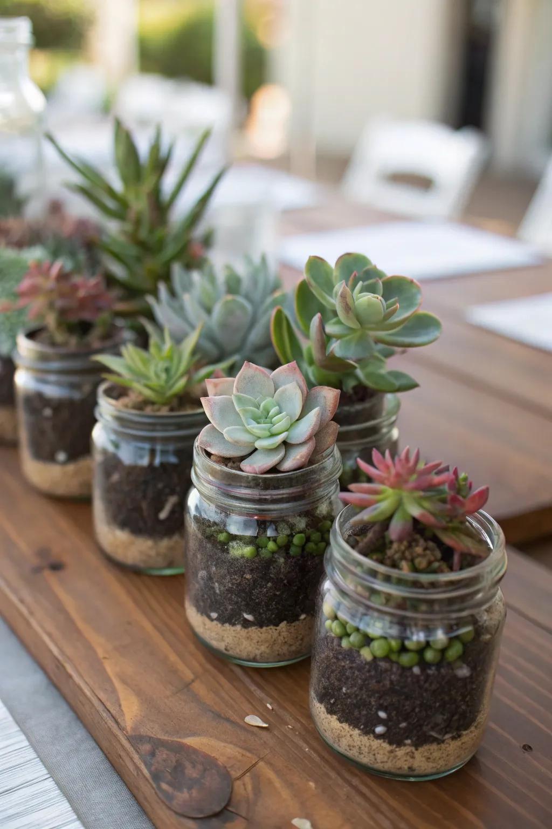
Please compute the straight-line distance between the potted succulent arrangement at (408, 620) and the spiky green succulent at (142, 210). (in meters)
The distance is about 0.356 m.

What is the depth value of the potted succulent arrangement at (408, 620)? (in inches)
It's roughly 20.1 in from the lens.

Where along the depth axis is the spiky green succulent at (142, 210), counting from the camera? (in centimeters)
Depth: 77.7 cm.

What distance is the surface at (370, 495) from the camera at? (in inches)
20.1 in.

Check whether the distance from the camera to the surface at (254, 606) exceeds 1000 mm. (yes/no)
no

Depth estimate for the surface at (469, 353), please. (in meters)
It's 0.984 m away.

